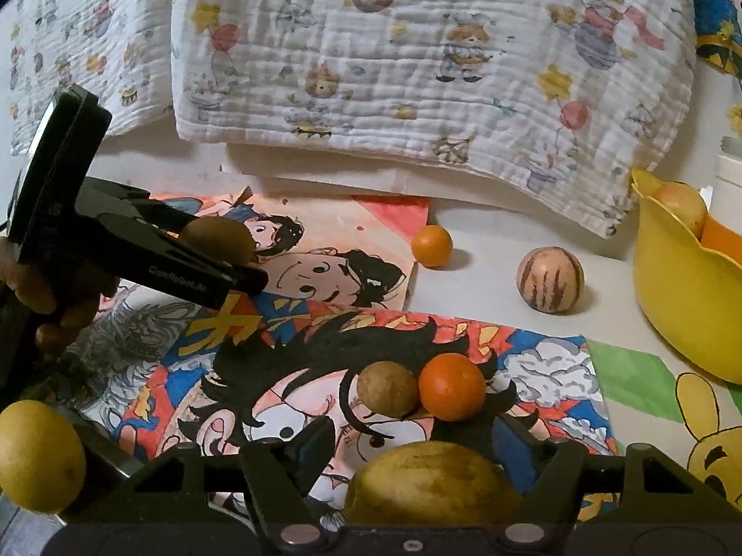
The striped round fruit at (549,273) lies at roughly 25 cm from the camera.
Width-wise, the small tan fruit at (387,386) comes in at 3 cm.
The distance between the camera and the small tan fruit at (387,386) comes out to 18 cm.
